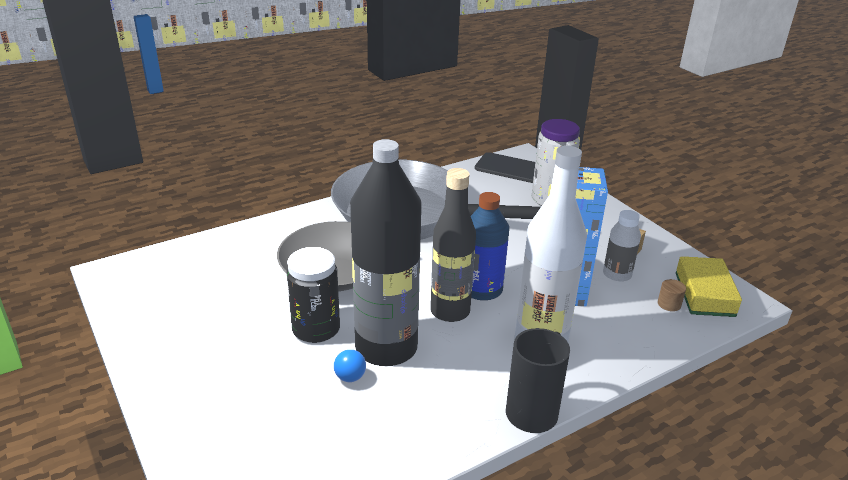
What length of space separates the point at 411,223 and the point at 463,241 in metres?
0.137

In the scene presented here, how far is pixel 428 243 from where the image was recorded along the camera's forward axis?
49.64 inches

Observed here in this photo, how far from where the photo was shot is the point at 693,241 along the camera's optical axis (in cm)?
242.2

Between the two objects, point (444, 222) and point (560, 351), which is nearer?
point (560, 351)

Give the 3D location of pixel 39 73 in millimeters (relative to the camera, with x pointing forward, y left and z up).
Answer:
(3473, 1795, 777)

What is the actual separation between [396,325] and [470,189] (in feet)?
1.660

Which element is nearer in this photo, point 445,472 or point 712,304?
point 445,472

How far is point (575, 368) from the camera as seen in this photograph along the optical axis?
1.016 m

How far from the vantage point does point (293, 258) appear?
3.284 feet

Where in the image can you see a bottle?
(386, 260)

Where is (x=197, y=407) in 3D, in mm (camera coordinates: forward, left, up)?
(940, 286, -212)

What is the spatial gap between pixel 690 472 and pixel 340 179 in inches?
39.90

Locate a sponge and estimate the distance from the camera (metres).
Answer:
[708, 287], 1.120 metres

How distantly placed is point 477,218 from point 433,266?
0.096 m

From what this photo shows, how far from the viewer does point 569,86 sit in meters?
2.559

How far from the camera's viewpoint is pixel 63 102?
3.208 m

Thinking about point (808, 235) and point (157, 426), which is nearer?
point (157, 426)

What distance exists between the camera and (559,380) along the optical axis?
0.879 metres

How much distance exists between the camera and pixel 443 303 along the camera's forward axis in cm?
107.5
